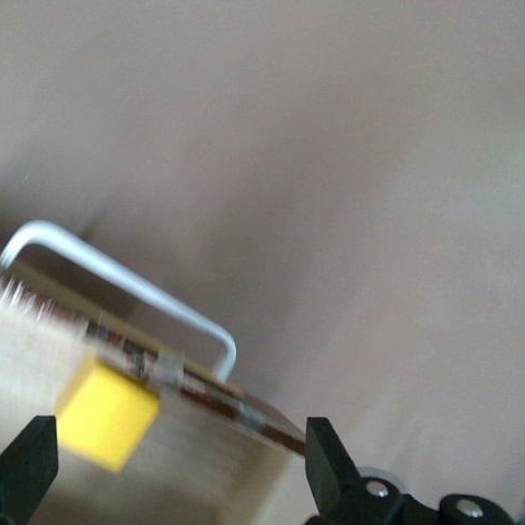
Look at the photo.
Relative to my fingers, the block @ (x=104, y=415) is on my left.
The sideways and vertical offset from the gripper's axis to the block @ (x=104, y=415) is 2.2 inches to the left and 1.6 inches down.
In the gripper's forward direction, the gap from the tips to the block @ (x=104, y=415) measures 4.0 inches.
